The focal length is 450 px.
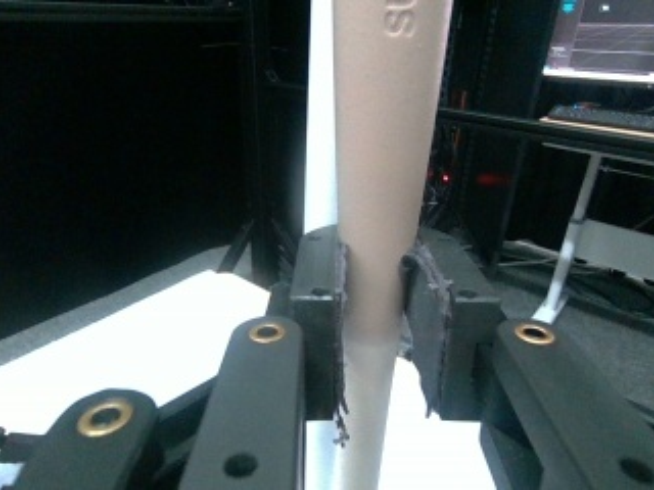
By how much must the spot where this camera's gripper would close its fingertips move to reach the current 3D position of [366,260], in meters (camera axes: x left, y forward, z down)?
(0.001, -0.020, -0.003)

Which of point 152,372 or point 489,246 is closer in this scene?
point 152,372

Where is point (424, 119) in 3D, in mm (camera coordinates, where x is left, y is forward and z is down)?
(-17, 79, -22)

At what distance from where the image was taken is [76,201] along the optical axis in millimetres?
1230

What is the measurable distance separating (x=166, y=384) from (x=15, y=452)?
0.481 feet

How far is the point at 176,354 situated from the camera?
0.53m

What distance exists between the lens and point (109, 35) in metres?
1.11

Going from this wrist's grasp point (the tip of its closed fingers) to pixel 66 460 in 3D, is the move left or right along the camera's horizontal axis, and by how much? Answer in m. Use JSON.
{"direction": "left", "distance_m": 0.039}

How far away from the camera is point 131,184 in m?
1.33

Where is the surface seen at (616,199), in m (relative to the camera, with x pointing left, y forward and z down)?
(-1.038, 1.576, -0.165)

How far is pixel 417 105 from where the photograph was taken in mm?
77

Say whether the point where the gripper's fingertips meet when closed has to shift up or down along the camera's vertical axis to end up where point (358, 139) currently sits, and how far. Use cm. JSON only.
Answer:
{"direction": "up", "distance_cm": 2.5}

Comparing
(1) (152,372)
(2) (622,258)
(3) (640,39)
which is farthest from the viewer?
(2) (622,258)

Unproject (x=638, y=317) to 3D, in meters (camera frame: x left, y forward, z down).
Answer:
(-1.131, 1.593, 0.264)

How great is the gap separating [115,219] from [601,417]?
145.5cm

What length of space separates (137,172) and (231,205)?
1.313ft

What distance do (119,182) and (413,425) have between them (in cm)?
116.0

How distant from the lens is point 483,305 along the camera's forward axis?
0.07 meters

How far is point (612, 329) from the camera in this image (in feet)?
5.03

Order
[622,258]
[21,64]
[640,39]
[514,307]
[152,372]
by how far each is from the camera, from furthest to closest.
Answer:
[514,307] > [622,258] > [640,39] > [21,64] > [152,372]

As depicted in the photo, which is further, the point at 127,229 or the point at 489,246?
the point at 489,246

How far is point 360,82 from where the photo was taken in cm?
7.5

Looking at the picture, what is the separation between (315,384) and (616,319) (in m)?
1.85

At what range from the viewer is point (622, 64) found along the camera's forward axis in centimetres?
121.1

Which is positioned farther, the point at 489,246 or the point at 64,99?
the point at 489,246

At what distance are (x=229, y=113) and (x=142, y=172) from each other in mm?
353

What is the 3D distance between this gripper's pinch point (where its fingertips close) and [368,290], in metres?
0.02
